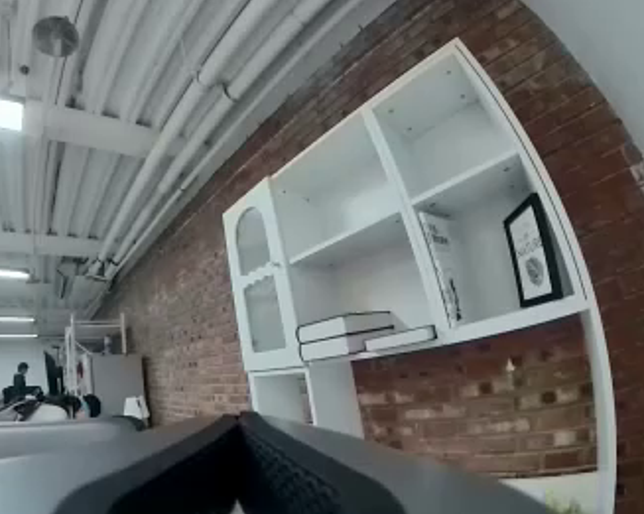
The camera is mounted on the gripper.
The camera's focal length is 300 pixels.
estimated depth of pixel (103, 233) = 108.7in.
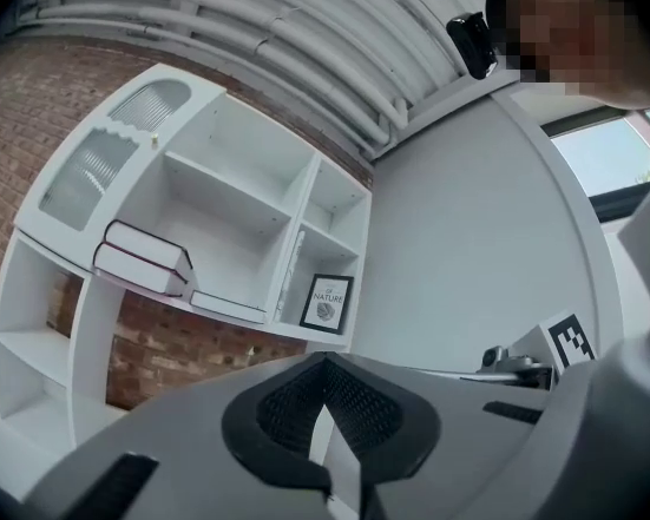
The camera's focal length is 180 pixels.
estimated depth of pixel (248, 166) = 26.8in.
